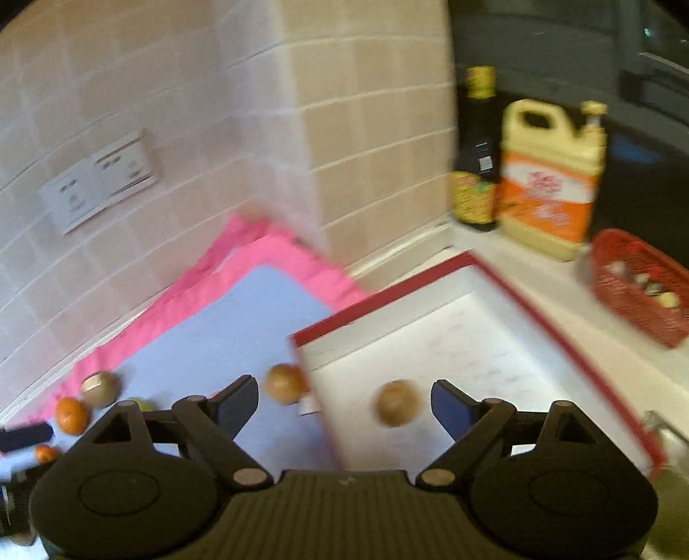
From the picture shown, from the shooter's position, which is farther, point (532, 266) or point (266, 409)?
point (532, 266)

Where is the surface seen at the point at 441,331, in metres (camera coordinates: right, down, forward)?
(0.110, 0.033, 0.362)

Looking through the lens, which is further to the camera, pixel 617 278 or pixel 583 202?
pixel 583 202

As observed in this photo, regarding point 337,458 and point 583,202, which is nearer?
point 337,458

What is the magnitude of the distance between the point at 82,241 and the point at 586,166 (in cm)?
71.1

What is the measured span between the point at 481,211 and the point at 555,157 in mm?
161

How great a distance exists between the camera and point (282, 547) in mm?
38

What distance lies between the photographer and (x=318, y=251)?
432 millimetres

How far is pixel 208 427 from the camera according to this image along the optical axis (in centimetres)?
7.2

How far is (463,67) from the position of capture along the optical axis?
380 mm

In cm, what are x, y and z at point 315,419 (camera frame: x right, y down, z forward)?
(-3.3, 12.2, 32.1)

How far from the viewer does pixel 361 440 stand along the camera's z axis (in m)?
0.294

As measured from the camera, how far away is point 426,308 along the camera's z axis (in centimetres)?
37.3

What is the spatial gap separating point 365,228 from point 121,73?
429 millimetres

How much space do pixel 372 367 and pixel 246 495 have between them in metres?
0.308

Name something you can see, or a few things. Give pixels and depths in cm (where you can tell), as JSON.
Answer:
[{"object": "red basket", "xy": [637, 289]}, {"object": "tray", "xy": [375, 308], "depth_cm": 34.1}, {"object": "brown fruit", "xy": [396, 403], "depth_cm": 27.9}, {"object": "yellow detergent jug", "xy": [551, 185], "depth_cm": 35.8}, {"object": "dark sauce bottle", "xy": [476, 172], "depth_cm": 43.9}]

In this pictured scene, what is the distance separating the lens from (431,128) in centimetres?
41.3

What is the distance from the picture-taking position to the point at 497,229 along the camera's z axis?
0.495 m
